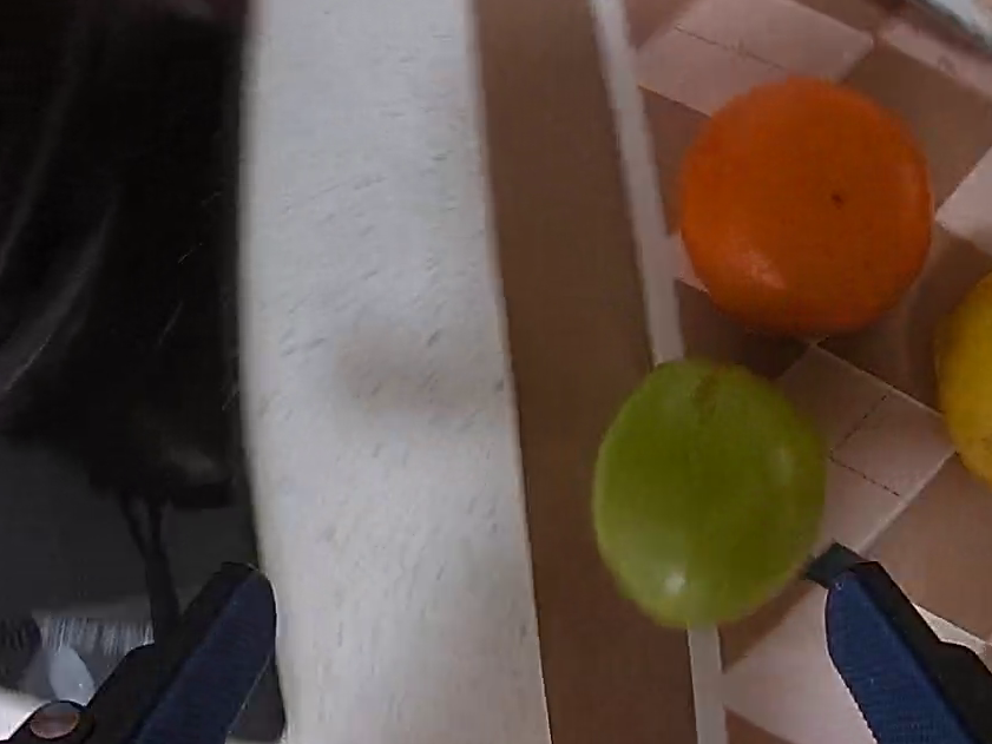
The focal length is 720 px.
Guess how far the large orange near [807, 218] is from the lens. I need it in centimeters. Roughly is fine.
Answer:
15
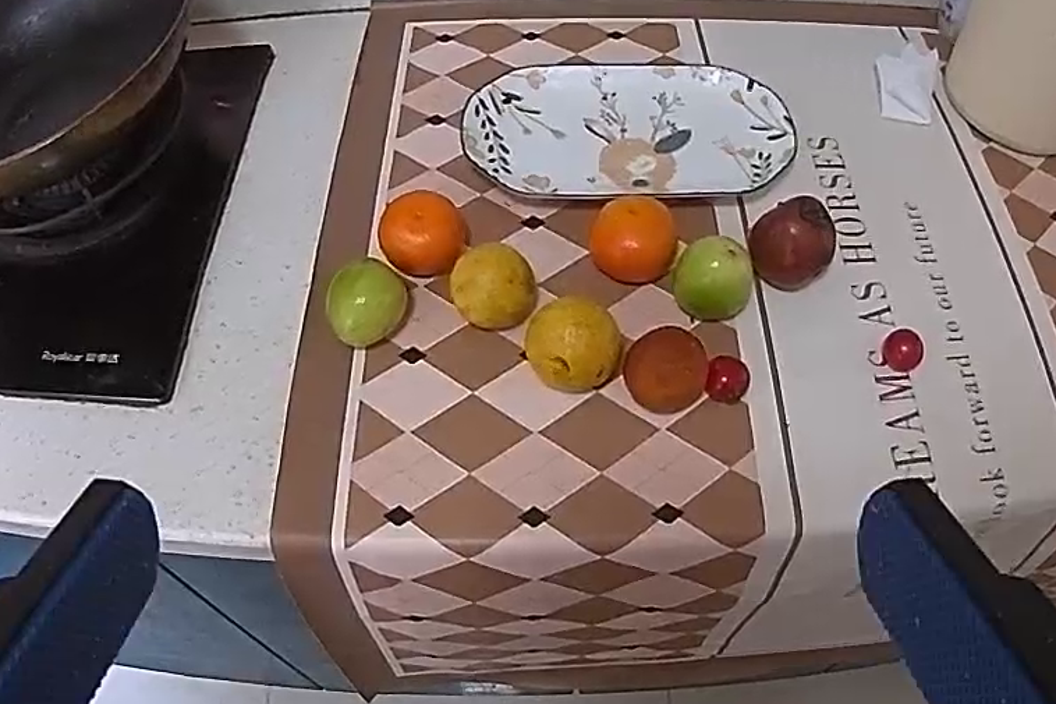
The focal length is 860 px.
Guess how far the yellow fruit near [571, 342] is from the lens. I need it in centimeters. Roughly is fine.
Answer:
54
